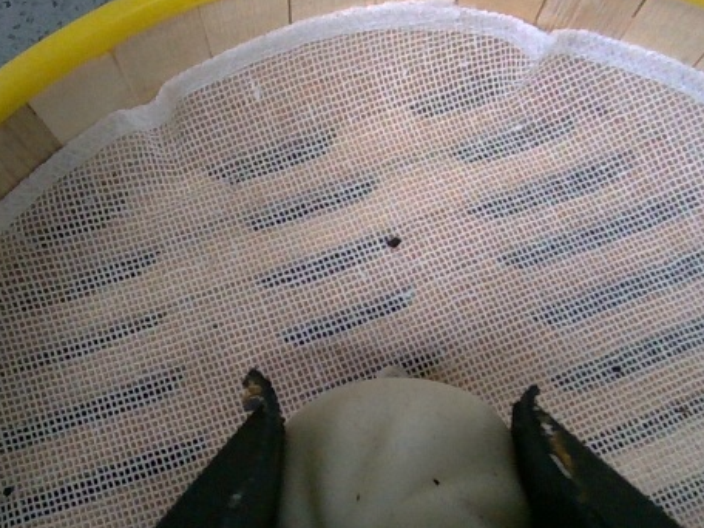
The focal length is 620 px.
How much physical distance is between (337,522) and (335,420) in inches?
0.52

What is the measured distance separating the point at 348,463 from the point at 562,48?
0.329 feet

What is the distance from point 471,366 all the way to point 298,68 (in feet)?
0.236

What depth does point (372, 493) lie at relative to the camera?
7.6 cm

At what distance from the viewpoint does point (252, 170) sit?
0.134 meters

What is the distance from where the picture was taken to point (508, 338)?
0.127m

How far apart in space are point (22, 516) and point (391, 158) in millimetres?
102

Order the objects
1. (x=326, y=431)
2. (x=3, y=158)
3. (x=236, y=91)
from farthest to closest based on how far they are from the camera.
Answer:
(x=236, y=91)
(x=3, y=158)
(x=326, y=431)

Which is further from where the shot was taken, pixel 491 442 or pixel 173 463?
pixel 173 463

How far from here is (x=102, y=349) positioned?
121 mm

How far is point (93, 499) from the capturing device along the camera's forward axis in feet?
0.365

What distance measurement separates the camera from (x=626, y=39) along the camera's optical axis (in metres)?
0.129

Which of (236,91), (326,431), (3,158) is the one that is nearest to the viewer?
(326,431)

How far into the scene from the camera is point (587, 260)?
13.4cm

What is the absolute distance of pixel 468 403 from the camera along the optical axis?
8.7 centimetres

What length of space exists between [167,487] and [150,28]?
3.34 inches

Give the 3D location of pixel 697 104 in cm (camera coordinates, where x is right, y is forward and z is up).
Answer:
(7.2, 13.1, 3.3)

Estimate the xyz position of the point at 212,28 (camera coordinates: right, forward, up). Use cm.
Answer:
(-2.7, 11.9, 4.5)

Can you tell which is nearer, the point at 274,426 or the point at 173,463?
the point at 274,426

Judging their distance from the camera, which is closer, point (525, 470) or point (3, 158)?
point (525, 470)

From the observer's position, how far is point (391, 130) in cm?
13.9

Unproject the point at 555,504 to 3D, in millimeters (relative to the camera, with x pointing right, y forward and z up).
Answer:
(26, 78, -31)

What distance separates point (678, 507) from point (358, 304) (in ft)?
0.237
